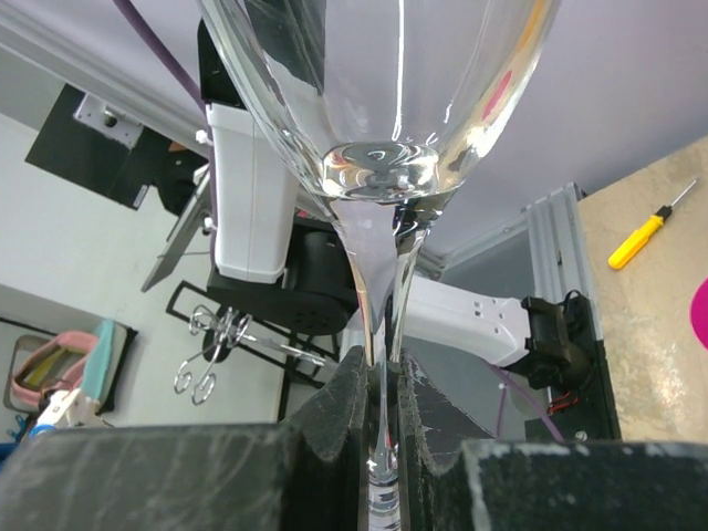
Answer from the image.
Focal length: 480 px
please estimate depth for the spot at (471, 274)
Approximately 83.8 centimetres

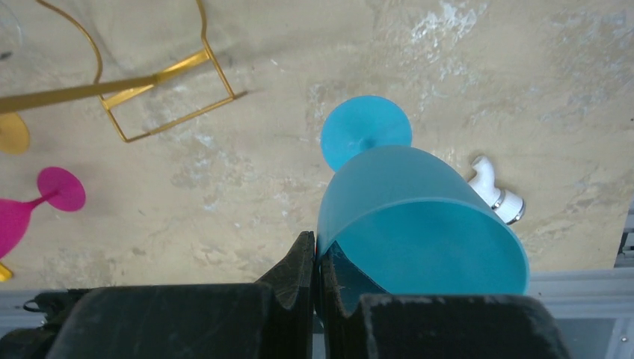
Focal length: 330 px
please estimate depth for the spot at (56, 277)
Approximately 56.6 centimetres

